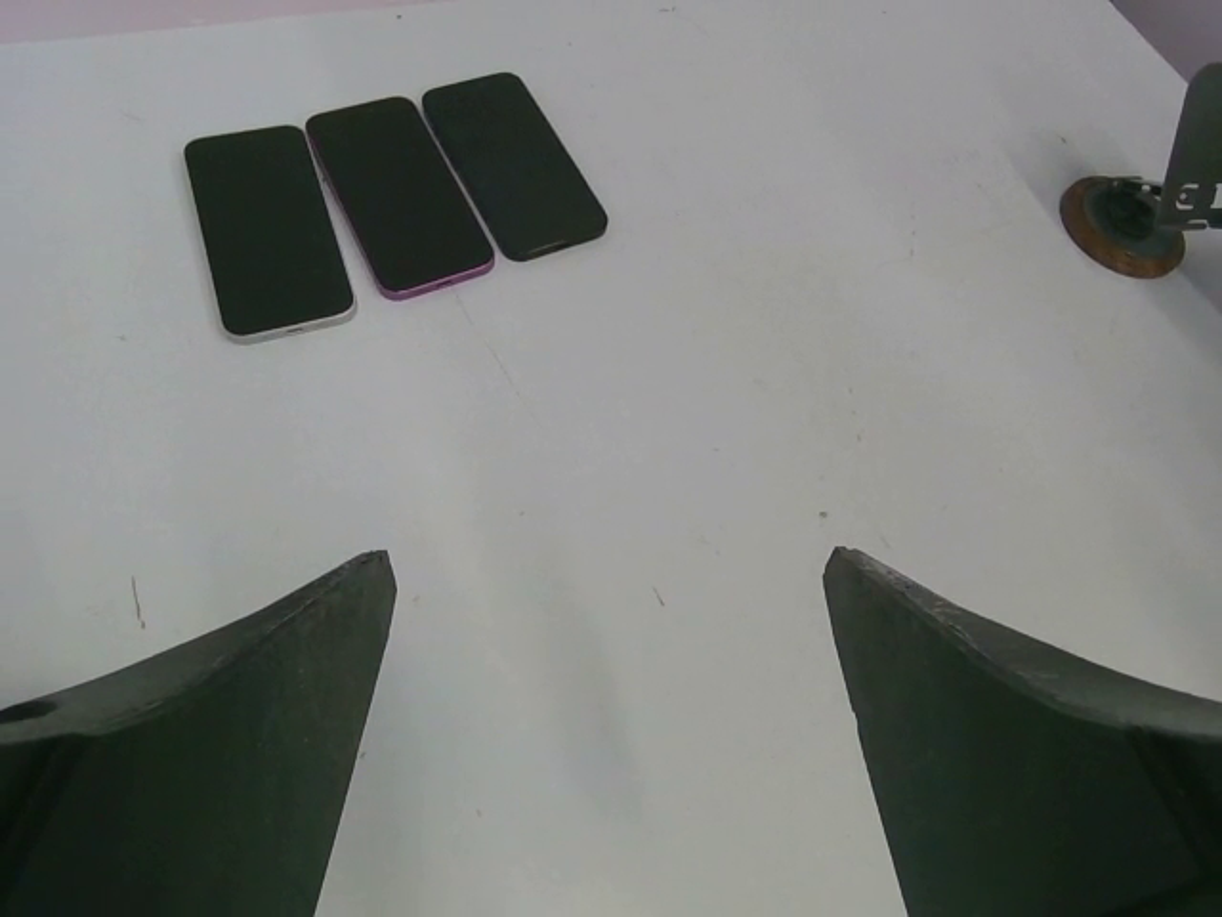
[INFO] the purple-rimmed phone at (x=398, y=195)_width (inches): 2.8
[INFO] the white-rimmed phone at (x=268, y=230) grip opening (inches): 2.7
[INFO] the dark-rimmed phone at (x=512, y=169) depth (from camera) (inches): 18.6
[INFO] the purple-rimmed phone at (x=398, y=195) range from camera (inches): 17.5
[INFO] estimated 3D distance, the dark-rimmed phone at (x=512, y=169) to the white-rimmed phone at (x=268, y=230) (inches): 6.0
